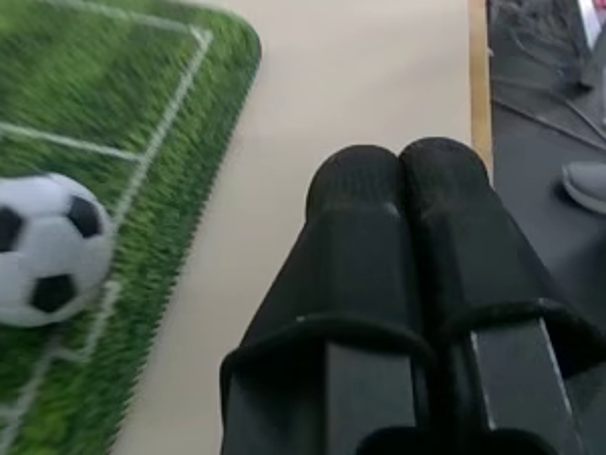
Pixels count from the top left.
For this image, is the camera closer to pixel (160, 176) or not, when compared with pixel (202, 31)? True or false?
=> true
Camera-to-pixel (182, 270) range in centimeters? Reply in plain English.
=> Pixel (182, 270) sits about 14.8 centimetres away.
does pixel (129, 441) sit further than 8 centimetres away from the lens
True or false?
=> true
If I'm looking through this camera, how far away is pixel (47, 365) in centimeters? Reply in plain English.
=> 13.0 centimetres, roughly.
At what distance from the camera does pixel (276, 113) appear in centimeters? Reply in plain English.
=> About 18.6 centimetres from the camera.
